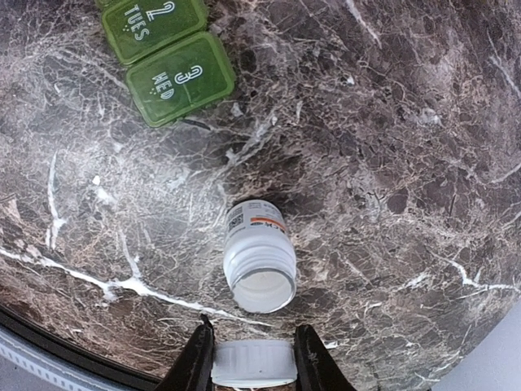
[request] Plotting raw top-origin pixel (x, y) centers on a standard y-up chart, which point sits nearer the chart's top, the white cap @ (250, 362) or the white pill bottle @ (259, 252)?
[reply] The white cap.
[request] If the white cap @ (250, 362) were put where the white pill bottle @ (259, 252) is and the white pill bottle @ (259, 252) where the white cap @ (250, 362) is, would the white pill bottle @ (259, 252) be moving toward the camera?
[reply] Yes.
